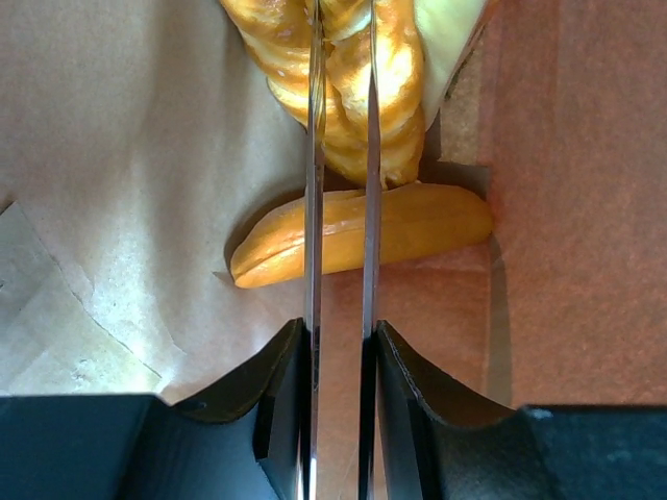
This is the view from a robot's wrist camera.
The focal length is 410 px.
Prompt: Give the depth of pixel (401, 157) relative to the camera. Use m. Leave out the unit.
Response: 0.258

Prompt: Find the depth of pixel (480, 408). Use m. Leave out the unit.
Response: 0.071

Prompt: Looking at this photo, is pixel (603, 75) or pixel (549, 296) farther from where the picture was taken?
Response: pixel (549, 296)

Prompt: For the log: distance between pixel (403, 76) and pixel (549, 296)? Use m. Leave out the unit.
Response: 0.150

Prompt: How far is pixel (403, 76) from where the picture was taken? Use m. Leave out the unit.
Response: 0.213

Prompt: If I'm looking through this camera, how far away is pixel (394, 20)? Use m. Leave out the unit.
Response: 0.191

Prompt: Checking: how far is pixel (508, 228) from my camera right now? Use m. Leave out the unit.
Response: 0.285

Prompt: How far do you reckon pixel (508, 228) is from pixel (401, 157)? Use m. Leave out the unit.
Response: 0.093

